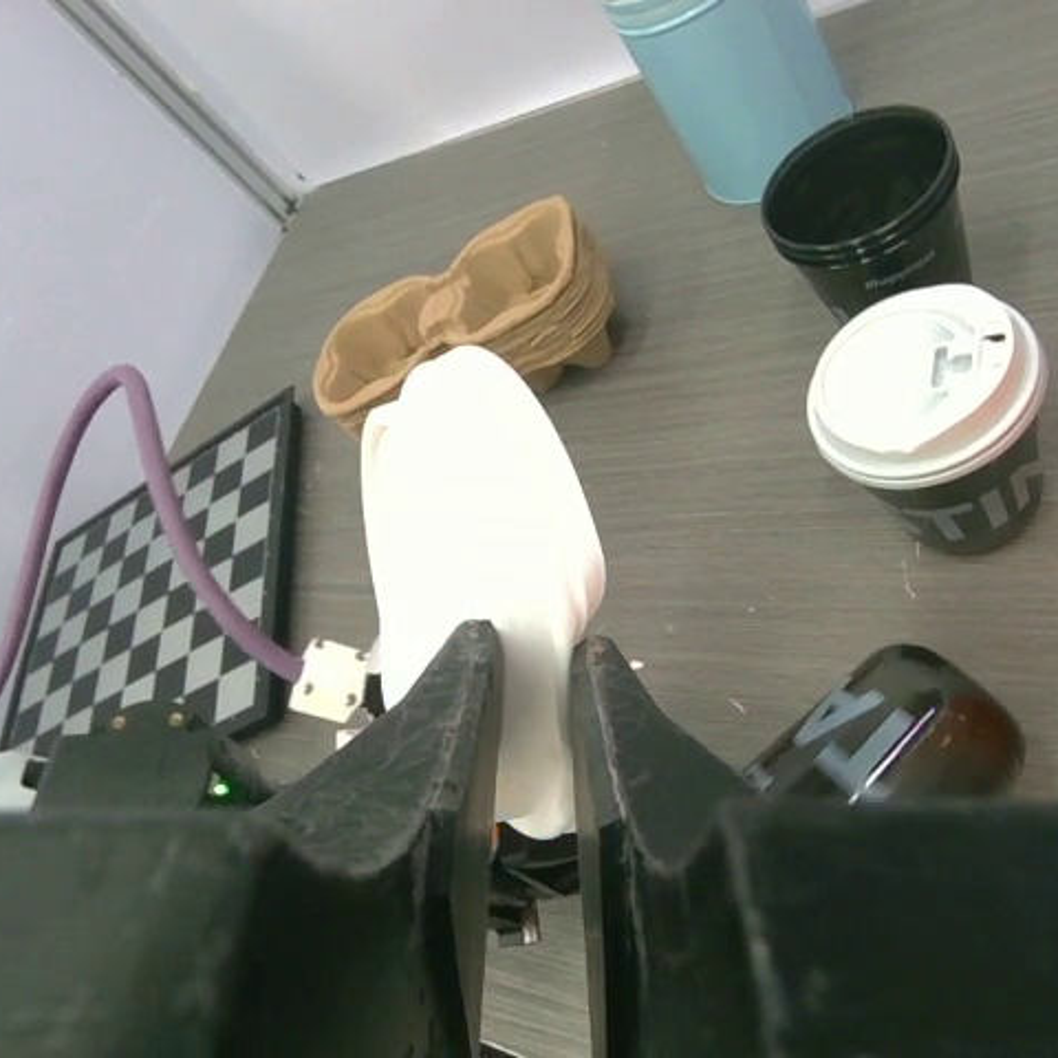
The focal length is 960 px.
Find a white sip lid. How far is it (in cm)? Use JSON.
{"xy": [926, 391], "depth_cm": 36.1}
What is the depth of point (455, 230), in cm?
82.9
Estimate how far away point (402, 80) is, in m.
0.905
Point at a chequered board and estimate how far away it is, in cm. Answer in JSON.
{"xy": [128, 649], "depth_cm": 74.2}
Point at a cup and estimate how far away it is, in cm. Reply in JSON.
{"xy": [836, 188], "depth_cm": 47.8}
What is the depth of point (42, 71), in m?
0.900
